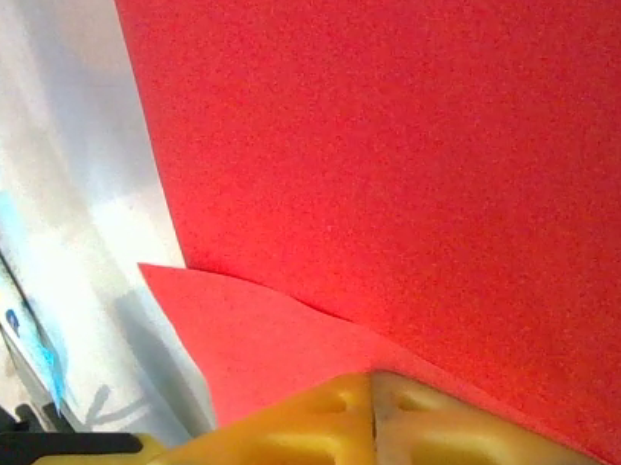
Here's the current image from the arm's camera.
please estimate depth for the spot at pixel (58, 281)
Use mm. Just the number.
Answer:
303
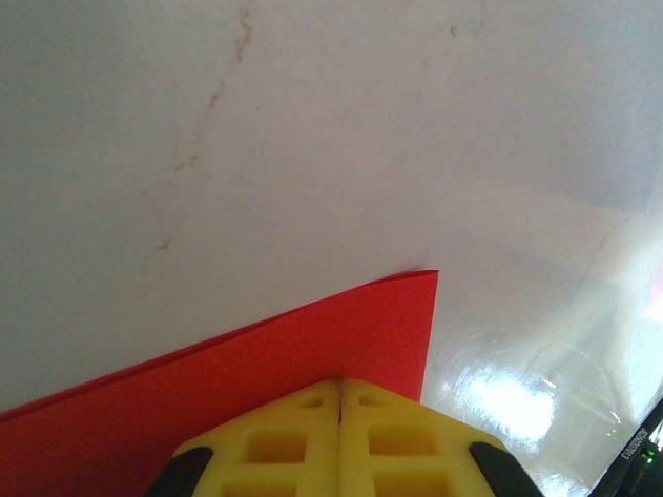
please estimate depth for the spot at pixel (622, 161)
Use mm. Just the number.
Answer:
149
